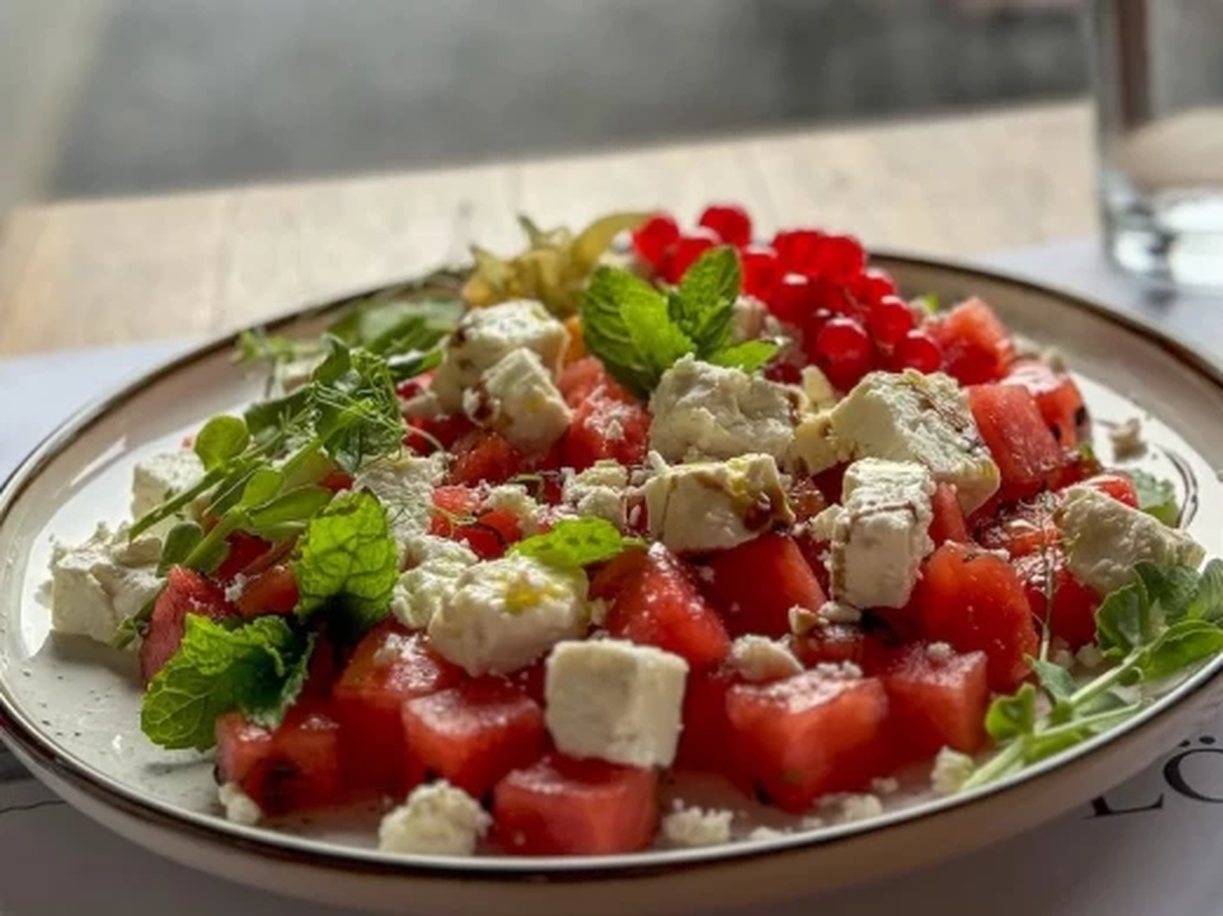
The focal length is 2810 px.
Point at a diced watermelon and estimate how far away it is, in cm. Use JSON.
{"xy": [383, 701], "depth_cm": 50.0}
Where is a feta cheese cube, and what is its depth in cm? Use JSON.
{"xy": [916, 430], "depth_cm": 55.2}
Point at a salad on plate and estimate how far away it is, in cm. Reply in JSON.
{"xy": [642, 553], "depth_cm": 51.8}
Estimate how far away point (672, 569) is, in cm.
51.6
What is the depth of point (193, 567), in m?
0.55
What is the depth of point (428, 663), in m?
0.51
